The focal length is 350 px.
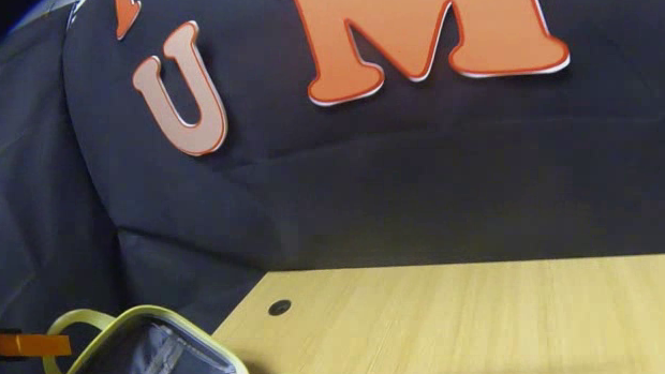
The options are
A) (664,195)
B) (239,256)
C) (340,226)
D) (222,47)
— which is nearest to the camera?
(664,195)

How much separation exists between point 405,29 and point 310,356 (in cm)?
58.0

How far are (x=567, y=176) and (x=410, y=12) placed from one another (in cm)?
34.6

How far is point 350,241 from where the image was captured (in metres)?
0.659

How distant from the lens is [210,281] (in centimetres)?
85.6

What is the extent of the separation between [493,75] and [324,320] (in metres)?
0.537

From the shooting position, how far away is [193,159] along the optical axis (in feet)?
2.224

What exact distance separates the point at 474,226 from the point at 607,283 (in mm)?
256

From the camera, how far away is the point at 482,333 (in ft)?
1.377

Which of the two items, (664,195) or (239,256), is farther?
(239,256)

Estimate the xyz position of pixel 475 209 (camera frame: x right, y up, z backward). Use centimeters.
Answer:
(22.7, -3.6, -51.5)

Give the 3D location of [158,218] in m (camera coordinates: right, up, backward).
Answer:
(-0.464, -0.059, -0.826)

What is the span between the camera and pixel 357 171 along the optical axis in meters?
0.566

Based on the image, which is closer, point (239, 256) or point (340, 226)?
point (340, 226)

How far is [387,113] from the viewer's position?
491 mm

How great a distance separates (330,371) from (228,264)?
45.6 centimetres

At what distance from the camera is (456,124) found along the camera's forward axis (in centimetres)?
45.9

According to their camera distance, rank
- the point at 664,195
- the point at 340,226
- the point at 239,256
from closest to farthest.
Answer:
1. the point at 664,195
2. the point at 340,226
3. the point at 239,256

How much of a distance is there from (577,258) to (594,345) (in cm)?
22.0

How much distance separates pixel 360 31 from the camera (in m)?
0.435

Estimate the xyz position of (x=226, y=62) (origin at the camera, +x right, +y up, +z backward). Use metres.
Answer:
(-0.190, 0.248, -0.538)

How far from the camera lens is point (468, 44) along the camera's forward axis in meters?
0.391

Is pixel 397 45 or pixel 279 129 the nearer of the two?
pixel 397 45
